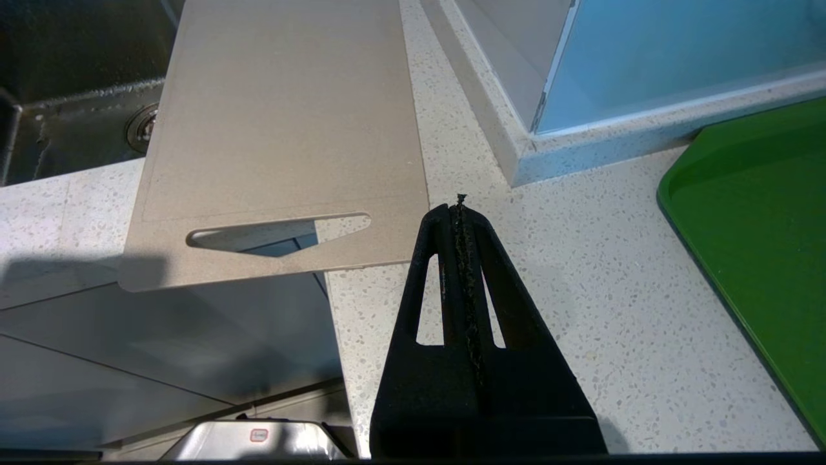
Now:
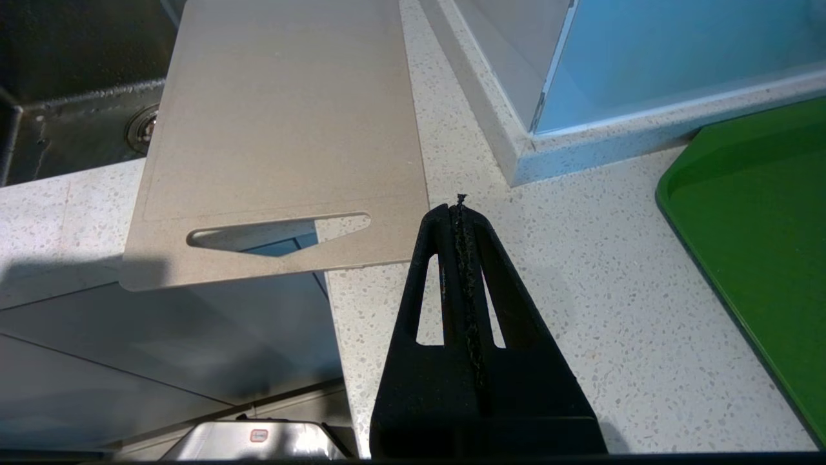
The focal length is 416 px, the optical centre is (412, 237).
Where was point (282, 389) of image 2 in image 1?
[282, 388]
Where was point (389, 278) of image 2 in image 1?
[389, 278]
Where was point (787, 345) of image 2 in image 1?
[789, 346]
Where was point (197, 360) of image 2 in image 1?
[196, 360]
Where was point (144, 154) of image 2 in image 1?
[144, 153]
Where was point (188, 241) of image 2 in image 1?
[188, 242]
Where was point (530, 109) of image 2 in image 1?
[531, 109]
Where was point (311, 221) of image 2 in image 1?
[311, 221]
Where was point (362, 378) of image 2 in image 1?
[362, 379]
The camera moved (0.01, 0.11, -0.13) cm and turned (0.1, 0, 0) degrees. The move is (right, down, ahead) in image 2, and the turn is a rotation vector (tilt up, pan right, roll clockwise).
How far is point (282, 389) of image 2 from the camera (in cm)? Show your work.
Same point in image 1: (282, 388)
Lens distortion: small
Without the rotation = (282, 388) rotated by (-0.1, 0, 0) degrees = (282, 389)
Parallax in x = 282 - 282 = 0 px, too small to triangulate
Estimated depth ~ 108.9 cm
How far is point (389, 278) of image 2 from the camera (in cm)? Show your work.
Same point in image 1: (389, 278)
Lens distortion: small
Without the rotation = (389, 278) rotated by (-0.1, 0, 0) degrees = (389, 279)
Parallax in y = 279 - 278 = 1 px, too small to triangulate
Estimated depth ~ 33.6 cm
